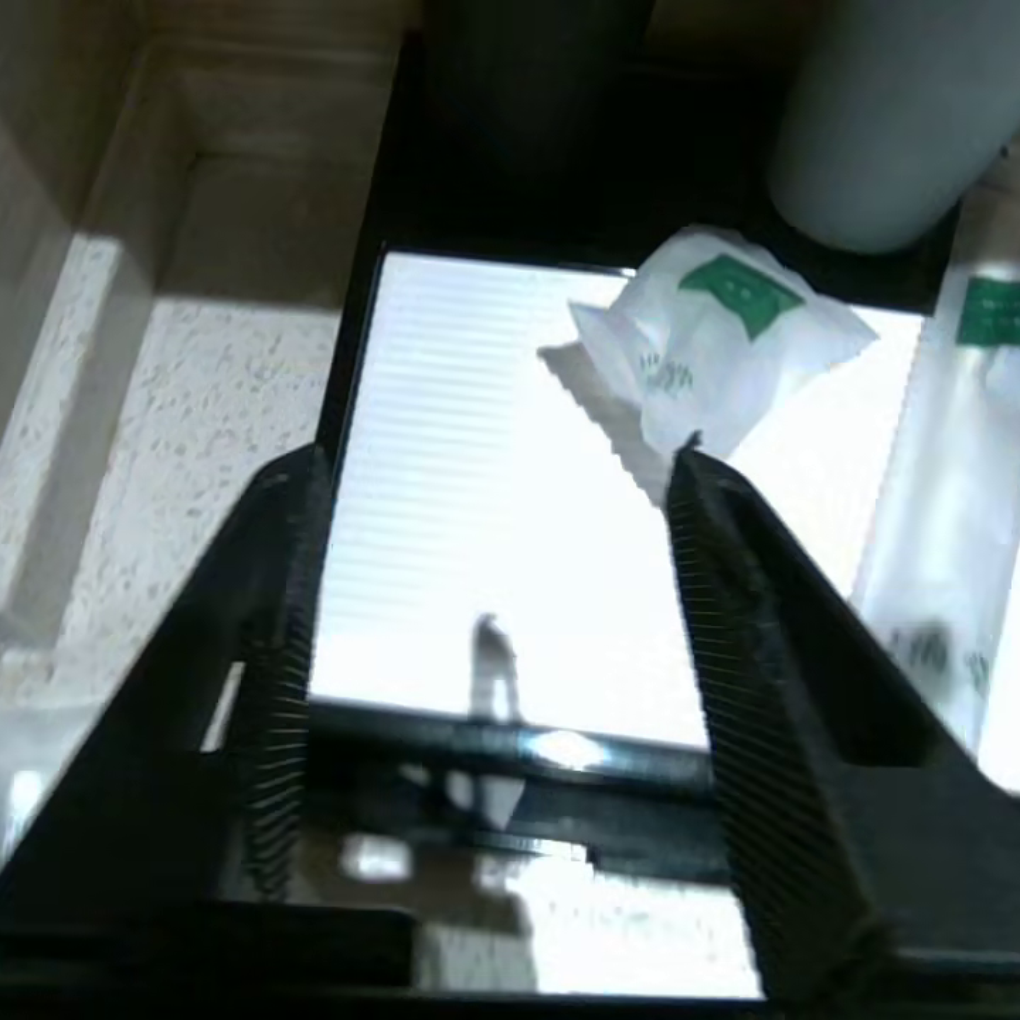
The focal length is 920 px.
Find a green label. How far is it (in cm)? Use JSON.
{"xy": [734, 281], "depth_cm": 25.5}
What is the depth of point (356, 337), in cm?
27.8
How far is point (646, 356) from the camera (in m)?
0.246
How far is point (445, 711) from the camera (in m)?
0.225
